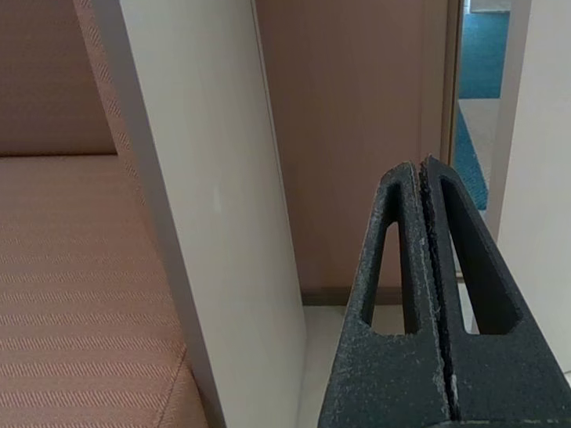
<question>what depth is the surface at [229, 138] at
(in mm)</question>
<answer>575 mm.</answer>
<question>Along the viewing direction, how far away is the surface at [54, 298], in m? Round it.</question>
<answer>0.55 m.</answer>
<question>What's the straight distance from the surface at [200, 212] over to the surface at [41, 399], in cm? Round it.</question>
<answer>20 cm.</answer>
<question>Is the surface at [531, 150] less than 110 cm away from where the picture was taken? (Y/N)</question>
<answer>Y.</answer>
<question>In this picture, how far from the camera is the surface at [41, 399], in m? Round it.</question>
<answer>0.46 m.</answer>
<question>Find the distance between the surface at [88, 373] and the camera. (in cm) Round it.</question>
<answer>47 cm.</answer>
